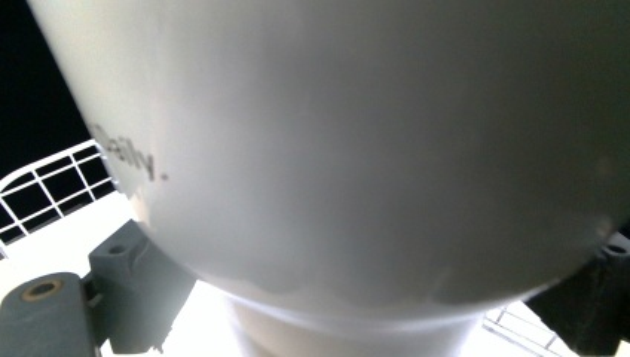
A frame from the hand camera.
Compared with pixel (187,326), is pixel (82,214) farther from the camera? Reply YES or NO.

YES

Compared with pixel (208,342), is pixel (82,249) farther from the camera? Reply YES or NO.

YES

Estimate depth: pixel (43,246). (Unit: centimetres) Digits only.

23.9

